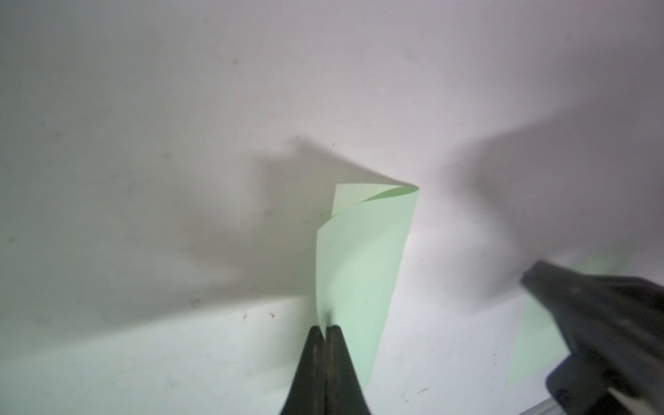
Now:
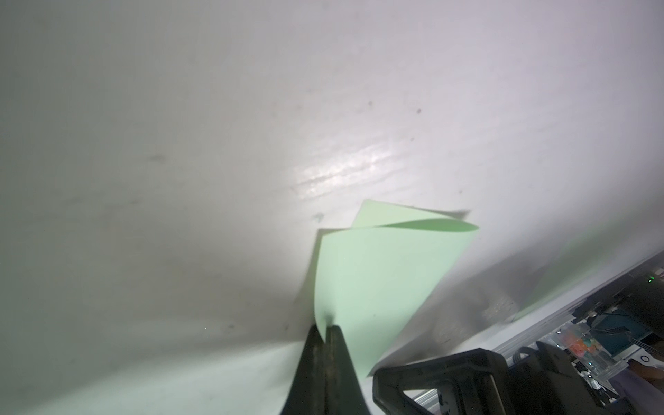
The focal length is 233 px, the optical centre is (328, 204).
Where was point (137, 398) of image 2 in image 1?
[110, 365]
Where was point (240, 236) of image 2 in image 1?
[212, 217]
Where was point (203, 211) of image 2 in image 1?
[189, 193]
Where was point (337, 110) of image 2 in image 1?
[277, 135]
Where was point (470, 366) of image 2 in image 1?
moved
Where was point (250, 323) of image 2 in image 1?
[214, 305]
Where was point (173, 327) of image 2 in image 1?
[153, 291]
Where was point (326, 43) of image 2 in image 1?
[269, 99]
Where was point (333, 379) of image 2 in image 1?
on the gripper
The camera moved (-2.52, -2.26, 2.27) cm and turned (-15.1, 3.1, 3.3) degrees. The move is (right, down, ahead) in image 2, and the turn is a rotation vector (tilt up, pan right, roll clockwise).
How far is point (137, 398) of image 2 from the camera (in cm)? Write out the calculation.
Match in image 1: (110, 365)
Lens distortion: small, but non-square pixels can throw off triangulation
Depth by eye ≈ 8.0 cm
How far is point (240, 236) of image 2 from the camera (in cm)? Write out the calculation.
Match in image 1: (212, 217)
Lens distortion: small
Corrected for the turn = (212, 217) rotated by (15.1, -3.1, -3.3) degrees = (193, 162)
Disparity in y = 162 − 236 = -74 px
Pixels from centre = 162 − 204 = -42 px
Depth = (focal length × move down − pixels from centre × move ahead) ÷ disparity = (233 × (-2.26) − (-42) × 2.27) ÷ (-74) = (-526.58 − (-95.34)) ÷ (-74) = -431.24 ÷ (-74) = 5.8 cm
